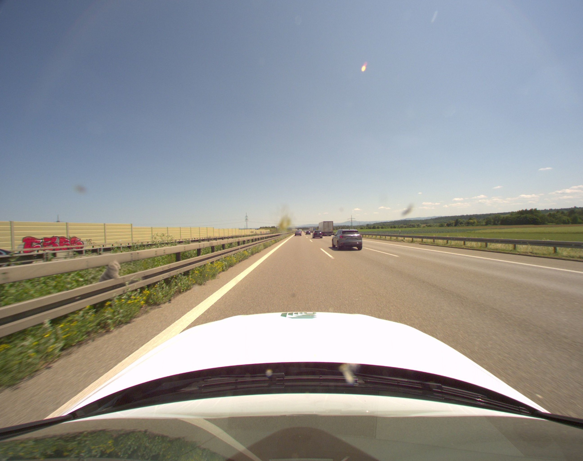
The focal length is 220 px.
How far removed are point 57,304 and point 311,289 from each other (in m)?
4.57

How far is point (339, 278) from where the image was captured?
273 inches

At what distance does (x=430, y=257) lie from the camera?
1160 cm

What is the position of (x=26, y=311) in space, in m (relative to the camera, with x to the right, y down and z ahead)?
(-3.19, 0.96, 2.59)

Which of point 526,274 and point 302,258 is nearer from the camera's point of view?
point 526,274

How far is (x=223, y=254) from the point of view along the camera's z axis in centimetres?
956

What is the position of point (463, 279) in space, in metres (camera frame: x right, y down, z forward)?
(5.07, 1.49, 6.59)

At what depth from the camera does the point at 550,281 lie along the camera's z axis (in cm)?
612

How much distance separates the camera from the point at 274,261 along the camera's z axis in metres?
11.0

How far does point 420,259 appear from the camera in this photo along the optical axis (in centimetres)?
1096

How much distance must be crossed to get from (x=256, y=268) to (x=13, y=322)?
665 centimetres

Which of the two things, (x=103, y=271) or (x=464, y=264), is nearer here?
(x=103, y=271)

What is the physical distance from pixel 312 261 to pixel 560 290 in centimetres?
777

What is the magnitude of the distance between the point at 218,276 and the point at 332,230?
51.5m

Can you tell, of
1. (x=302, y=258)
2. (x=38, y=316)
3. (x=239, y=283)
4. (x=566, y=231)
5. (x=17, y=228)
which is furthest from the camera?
(x=566, y=231)

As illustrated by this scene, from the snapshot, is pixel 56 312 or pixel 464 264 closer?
pixel 56 312

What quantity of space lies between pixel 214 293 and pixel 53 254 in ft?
12.4

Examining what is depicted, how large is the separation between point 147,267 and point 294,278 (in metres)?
4.01

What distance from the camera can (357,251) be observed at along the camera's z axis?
50.6 feet

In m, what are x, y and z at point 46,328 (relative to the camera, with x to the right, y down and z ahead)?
(-2.90, 1.13, 2.53)

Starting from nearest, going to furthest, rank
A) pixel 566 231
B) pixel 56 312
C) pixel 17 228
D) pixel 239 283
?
pixel 56 312 → pixel 239 283 → pixel 17 228 → pixel 566 231

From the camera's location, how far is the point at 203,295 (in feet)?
17.1

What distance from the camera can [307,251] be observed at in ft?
52.6
